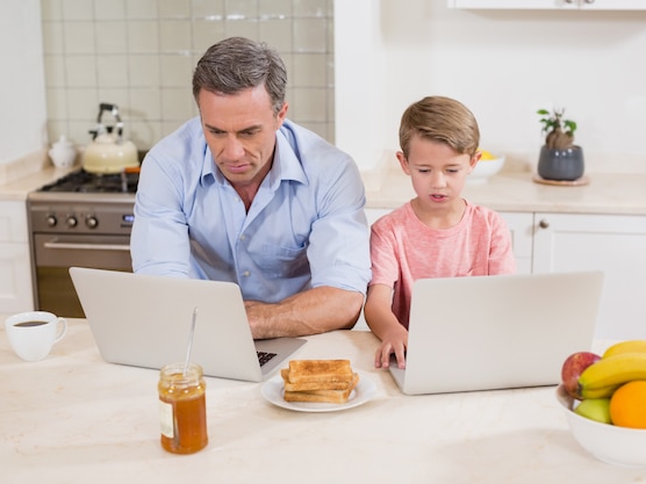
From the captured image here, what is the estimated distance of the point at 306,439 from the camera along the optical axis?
150 cm

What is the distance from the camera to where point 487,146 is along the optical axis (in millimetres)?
3920

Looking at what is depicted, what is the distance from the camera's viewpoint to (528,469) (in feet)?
4.59

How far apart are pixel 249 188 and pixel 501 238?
0.66 m

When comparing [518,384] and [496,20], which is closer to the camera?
[518,384]

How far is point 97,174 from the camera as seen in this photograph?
385 cm

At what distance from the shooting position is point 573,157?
3558 millimetres

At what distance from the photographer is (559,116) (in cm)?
361

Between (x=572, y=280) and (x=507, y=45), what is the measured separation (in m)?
2.43

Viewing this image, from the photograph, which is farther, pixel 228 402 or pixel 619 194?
pixel 619 194

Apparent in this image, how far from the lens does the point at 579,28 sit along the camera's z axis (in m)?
3.77

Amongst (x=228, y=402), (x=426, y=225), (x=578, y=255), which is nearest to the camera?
(x=228, y=402)

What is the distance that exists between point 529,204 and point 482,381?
1721 millimetres

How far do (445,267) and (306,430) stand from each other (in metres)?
0.80

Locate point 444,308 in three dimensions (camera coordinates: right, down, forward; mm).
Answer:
(209, 114, 1579)

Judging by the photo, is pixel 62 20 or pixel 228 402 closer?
pixel 228 402

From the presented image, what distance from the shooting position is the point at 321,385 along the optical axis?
161cm

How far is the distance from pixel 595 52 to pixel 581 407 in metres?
2.71

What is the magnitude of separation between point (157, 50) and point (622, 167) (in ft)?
6.74

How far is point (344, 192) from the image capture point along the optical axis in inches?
89.9

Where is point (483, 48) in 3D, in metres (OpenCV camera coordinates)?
(0.67, -0.81, 3.83)

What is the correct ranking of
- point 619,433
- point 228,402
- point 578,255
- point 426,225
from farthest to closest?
point 578,255 > point 426,225 > point 228,402 > point 619,433

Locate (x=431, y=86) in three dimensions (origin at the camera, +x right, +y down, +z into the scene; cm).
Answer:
(46, -66, 388)
